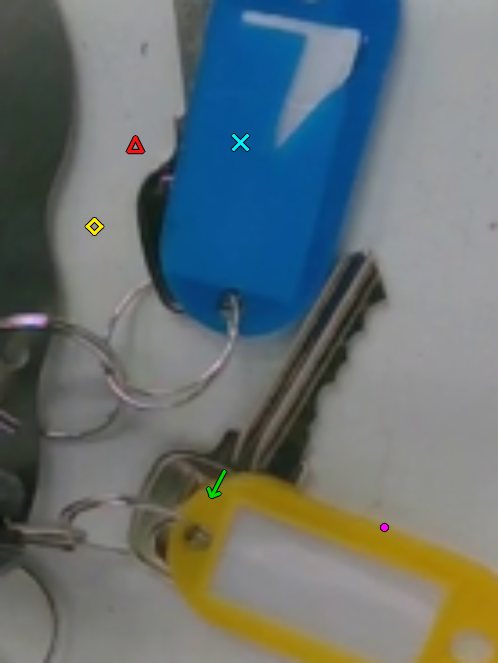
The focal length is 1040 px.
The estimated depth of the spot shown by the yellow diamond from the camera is 146 millimeters.
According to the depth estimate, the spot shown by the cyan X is 134 millimeters from the camera.
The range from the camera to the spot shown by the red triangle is 143 millimeters.
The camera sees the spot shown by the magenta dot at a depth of 138 millimeters.
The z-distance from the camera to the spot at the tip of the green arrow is 143 millimeters.
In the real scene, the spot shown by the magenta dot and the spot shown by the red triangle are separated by 61 millimeters, point to point.
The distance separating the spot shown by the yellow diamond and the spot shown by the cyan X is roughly 25 millimeters.
